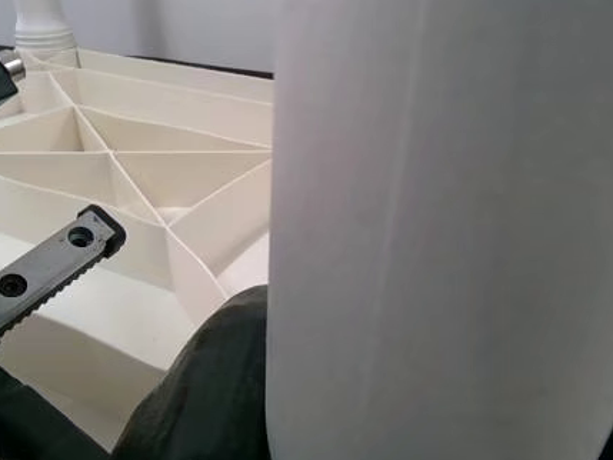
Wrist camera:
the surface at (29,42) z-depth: 50.2 cm.
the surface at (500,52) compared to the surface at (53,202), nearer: The surface at (500,52).
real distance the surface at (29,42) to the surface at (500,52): 53.8 cm.
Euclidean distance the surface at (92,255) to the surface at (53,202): 15.8 cm.
